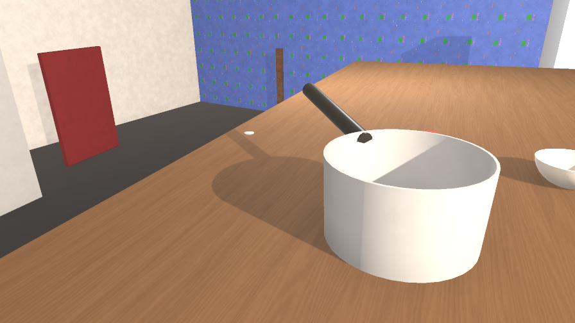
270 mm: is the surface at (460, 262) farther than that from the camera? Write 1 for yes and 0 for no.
1
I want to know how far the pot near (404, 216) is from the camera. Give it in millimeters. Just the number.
329
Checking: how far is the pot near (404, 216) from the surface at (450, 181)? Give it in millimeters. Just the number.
155
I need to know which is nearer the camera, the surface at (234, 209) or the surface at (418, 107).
surface at (234, 209)
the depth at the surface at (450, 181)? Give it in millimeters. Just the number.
452
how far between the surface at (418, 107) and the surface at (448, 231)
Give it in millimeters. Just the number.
671
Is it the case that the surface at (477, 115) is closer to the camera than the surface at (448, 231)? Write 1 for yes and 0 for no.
0
